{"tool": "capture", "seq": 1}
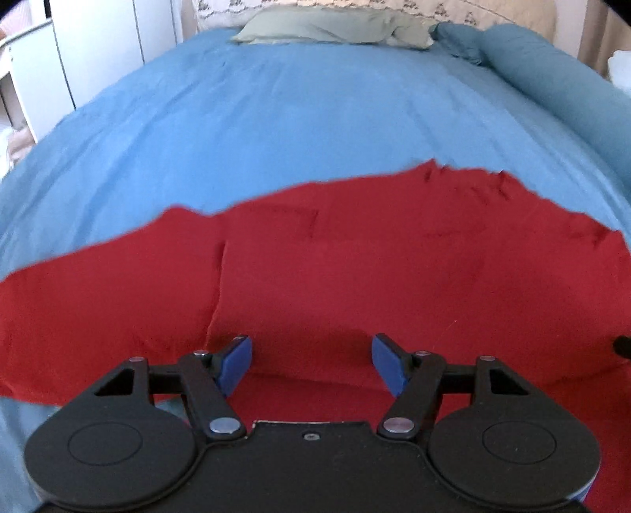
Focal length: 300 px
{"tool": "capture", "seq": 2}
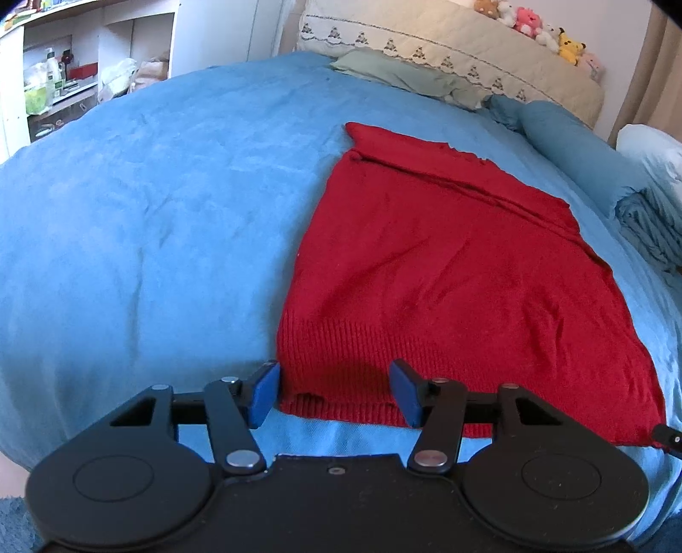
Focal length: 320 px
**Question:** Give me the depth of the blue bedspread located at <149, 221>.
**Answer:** About 24.9 centimeters.

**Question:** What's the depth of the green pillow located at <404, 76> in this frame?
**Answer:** About 123.6 centimeters.

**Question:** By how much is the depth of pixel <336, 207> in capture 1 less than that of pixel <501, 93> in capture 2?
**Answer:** 125.6 centimeters.

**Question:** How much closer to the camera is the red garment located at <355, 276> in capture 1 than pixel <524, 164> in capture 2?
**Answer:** 56.4 centimeters.

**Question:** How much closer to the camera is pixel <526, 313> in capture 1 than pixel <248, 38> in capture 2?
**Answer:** 112.1 centimeters.

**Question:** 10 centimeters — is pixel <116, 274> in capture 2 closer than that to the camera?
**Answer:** No.

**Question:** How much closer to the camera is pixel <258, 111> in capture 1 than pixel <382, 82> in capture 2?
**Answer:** 87.4 centimeters.

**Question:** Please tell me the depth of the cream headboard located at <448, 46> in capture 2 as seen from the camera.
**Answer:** About 139.2 centimeters.

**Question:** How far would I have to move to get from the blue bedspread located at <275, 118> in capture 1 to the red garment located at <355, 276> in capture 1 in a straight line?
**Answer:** About 27.9 centimeters.

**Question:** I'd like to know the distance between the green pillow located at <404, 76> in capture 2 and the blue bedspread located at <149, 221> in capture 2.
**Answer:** About 147.9 centimeters.

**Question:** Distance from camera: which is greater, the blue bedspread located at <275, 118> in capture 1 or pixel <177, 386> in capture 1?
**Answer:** The blue bedspread located at <275, 118> in capture 1.

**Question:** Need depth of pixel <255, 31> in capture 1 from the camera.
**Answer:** About 79.4 centimeters.

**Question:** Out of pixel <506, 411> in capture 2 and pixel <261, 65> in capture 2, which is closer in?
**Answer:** Pixel <506, 411> in capture 2.

